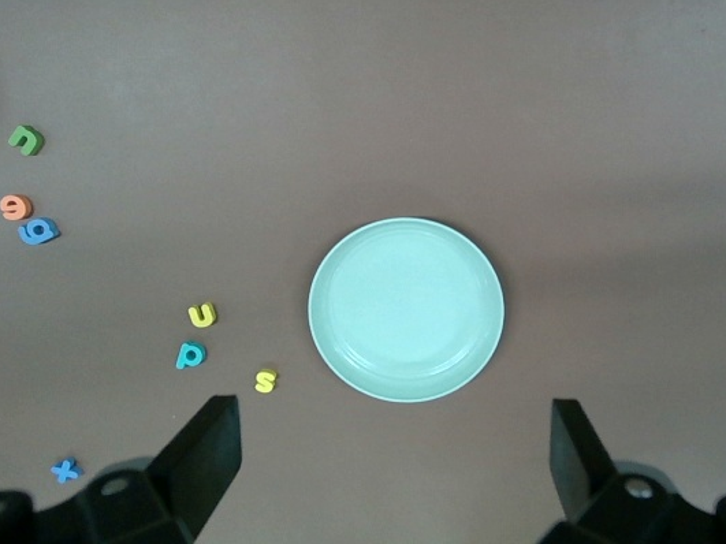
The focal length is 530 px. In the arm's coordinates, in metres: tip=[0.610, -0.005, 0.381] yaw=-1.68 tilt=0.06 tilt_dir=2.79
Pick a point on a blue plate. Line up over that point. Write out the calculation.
Blue plate: at (406, 305)
Going straight down, the gripper lands at: (426, 213)
Offset right in the picture ≈ -0.022 m
Offset up in the picture ≈ -0.097 m
Picture right, in the arm's axes = (cos(yaw), sin(yaw)) = (cos(-1.68), sin(-1.68)) = (-0.109, -0.994)
Picture up, in the arm's axes = (-sin(yaw), cos(yaw)) = (0.994, -0.109)
Move = offset right * picture right + offset up * picture up = -0.022 * (-0.109, -0.994) + (-0.097) * (0.994, -0.109) = (-0.094, 0.032) m
New position = tip + move = (0.610, -0.005) + (-0.094, 0.032) = (0.516, 0.027) m
Distance to move = sqrt((-0.094)^2 + 0.032^2) = 0.099 m
Lined up before the move (within 0.02 m)? 0.099 >= 0.02, so no
